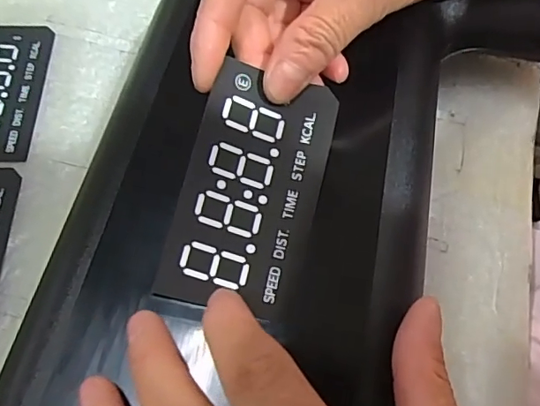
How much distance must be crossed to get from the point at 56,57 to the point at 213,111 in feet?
0.479

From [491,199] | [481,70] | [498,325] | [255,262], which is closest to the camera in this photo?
[255,262]

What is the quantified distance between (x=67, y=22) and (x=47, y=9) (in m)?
0.018

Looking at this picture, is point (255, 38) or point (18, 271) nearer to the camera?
point (255, 38)

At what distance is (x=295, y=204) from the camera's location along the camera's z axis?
19.1 cm

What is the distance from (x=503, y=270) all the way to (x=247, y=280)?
0.129 m

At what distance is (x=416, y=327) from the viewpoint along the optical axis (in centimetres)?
16.4

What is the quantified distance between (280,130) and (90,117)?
126mm

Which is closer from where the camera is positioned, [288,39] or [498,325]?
[288,39]

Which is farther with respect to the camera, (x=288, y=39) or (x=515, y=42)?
(x=515, y=42)

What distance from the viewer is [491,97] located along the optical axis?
0.931ft

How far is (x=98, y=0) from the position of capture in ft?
1.019

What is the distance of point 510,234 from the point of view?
246 mm

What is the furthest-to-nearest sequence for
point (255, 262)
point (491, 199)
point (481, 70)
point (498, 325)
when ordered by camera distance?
point (481, 70)
point (491, 199)
point (498, 325)
point (255, 262)

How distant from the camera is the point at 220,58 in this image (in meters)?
0.189

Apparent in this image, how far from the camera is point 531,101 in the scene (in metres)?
0.281

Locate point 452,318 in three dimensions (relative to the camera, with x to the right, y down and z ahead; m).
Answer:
(0.081, 0.051, 0.227)

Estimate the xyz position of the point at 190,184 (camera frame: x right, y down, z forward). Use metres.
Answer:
(-0.029, -0.007, 0.186)

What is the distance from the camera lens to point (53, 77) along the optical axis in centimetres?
28.3

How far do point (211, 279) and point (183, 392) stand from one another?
4.8 cm

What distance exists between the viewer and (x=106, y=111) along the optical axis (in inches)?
10.91

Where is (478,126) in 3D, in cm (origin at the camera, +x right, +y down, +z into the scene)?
(11.1, -4.1, 27.4)

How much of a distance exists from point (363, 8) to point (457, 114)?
0.119 meters
